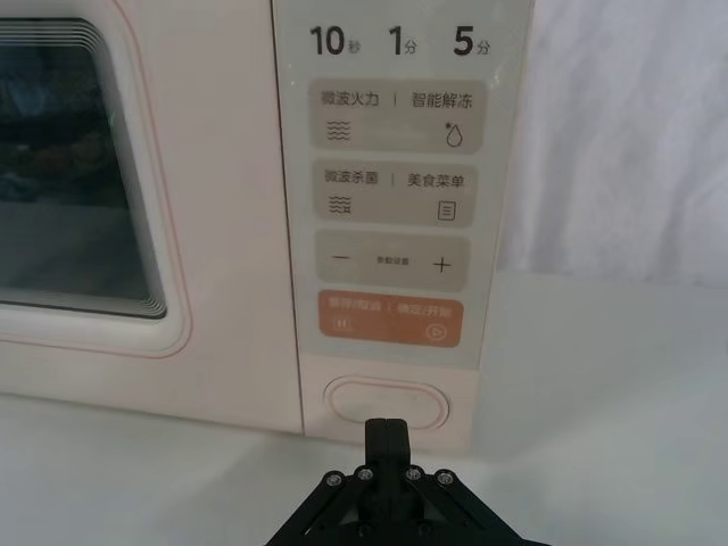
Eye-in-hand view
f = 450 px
The object referred to as the orange button at (395, 320) is roughly two inches long.
The distance between the lens and the orange button at (395, 320) is seven inches.
The wide cream button at (387, 403) lies at roughly eight inches from the camera.
